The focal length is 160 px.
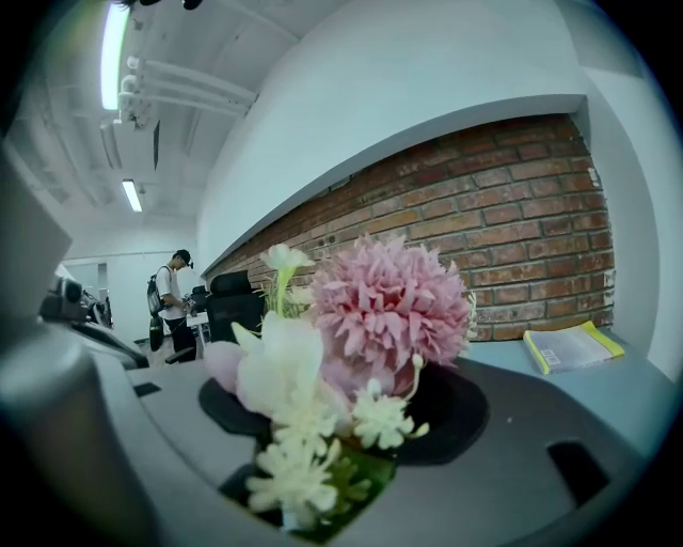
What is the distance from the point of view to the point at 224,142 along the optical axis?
5.635 feet

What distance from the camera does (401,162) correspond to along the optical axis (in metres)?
0.508

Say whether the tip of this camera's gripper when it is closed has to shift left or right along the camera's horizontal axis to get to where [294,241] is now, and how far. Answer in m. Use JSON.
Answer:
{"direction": "left", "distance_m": 0.260}

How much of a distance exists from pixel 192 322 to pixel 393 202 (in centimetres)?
193.8

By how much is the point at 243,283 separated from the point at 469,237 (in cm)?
130.6

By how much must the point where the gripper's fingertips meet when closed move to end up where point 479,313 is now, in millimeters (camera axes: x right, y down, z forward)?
(441, 86, 290)

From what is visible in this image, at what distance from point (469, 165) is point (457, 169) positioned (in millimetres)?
41

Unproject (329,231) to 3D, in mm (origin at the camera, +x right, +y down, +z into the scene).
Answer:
(-48, -176, 748)

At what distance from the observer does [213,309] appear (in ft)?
3.394

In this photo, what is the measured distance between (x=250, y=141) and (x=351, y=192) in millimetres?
1163

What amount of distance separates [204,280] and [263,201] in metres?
3.688

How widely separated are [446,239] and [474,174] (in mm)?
229

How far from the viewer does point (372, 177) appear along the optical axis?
0.586m

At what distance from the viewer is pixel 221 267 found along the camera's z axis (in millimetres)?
2132

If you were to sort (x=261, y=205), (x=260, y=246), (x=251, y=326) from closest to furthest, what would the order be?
(x=261, y=205), (x=251, y=326), (x=260, y=246)

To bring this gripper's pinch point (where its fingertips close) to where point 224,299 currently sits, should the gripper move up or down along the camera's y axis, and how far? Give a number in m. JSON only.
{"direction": "down", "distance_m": 0.181}

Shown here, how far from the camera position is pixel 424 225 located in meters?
0.490

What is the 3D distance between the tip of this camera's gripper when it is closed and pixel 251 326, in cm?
117.1

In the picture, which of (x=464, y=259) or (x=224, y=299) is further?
(x=224, y=299)

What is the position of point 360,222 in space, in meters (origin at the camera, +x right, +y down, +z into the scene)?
(0.085, -0.188, 0.643)

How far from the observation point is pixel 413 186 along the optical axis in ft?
1.625

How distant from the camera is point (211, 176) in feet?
6.867

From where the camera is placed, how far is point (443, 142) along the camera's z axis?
0.405m

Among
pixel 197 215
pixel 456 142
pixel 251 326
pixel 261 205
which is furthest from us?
pixel 197 215

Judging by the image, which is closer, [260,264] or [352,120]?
[352,120]

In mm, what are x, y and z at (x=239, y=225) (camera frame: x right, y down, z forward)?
(-802, -343, 1156)

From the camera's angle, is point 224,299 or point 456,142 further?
point 224,299
